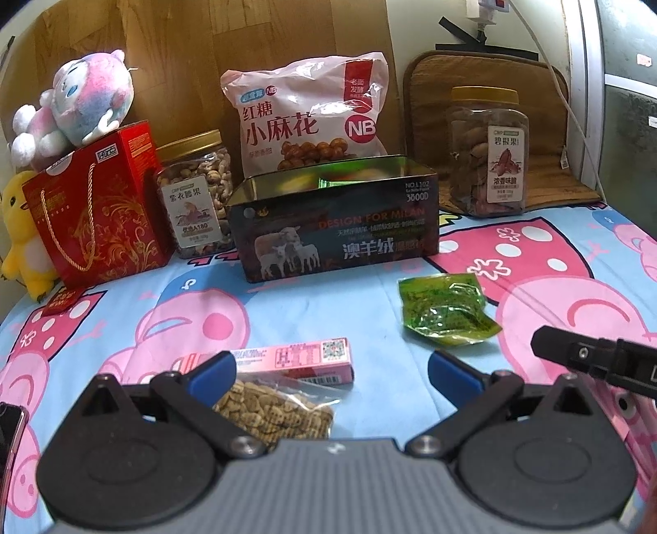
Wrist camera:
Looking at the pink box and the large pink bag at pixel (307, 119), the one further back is the large pink bag.
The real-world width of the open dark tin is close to 20cm.
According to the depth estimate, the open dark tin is 29cm from the camera.
